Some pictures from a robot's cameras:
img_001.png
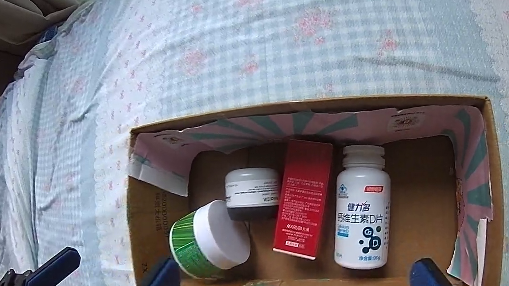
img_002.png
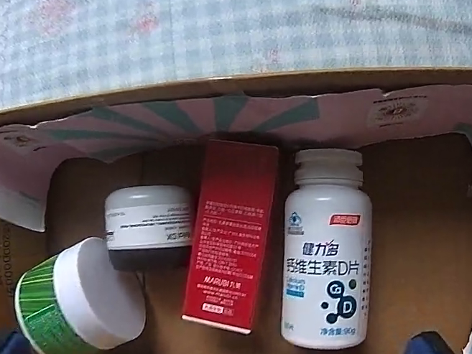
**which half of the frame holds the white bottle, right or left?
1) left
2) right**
2)

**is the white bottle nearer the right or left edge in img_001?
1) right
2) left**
1)

